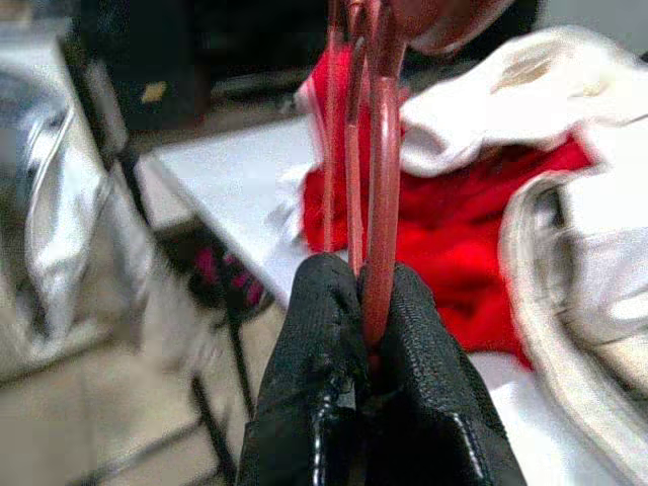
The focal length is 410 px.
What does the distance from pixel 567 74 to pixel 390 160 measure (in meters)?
0.343

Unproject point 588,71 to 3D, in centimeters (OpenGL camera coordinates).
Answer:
(21.1, 13.3, -32.4)

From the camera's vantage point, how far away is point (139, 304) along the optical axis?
23.91 inches

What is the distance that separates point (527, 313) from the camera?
22.7 cm

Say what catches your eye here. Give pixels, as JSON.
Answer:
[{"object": "red hanger", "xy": [381, 203]}]

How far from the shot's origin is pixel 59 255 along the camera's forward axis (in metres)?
0.473

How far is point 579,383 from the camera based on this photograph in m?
0.209

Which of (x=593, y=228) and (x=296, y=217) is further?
(x=296, y=217)

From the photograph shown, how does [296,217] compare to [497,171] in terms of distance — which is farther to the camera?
[296,217]

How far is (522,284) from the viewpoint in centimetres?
23.4

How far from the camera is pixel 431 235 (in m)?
0.280

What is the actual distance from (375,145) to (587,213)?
0.201 metres

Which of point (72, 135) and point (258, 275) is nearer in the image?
point (258, 275)

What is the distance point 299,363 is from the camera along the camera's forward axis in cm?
6.1

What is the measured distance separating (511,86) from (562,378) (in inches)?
8.45

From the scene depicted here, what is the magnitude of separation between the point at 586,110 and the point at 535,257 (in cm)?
12.1

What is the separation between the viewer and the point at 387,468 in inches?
2.29

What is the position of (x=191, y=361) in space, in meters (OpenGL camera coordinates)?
(-0.214, -0.201, -0.662)
